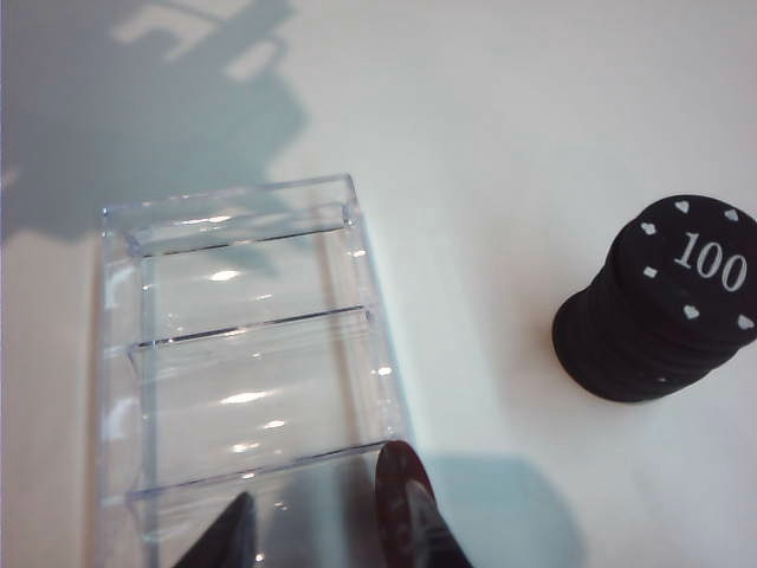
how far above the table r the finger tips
Around 5.9 centimeters

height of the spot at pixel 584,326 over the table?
Around 2.1 centimeters

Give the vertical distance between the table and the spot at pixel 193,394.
Around 0.0 centimeters

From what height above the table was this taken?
Around 16.1 centimeters

